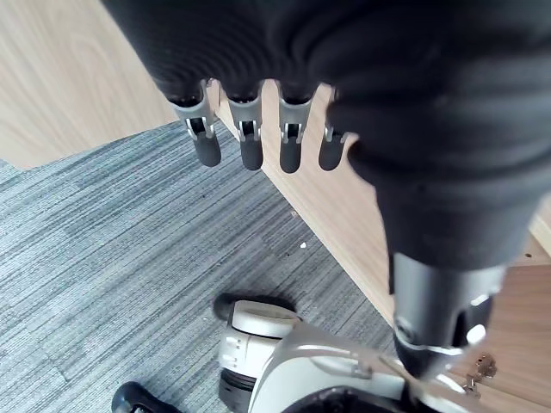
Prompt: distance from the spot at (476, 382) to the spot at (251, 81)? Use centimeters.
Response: 69.8 cm

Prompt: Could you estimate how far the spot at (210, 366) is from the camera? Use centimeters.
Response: 55.8 cm

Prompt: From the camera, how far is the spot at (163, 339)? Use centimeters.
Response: 54.9 cm

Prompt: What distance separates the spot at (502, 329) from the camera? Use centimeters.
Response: 56.3 cm

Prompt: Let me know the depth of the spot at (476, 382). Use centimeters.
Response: 51.4 cm

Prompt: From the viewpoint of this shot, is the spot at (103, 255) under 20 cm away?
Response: No

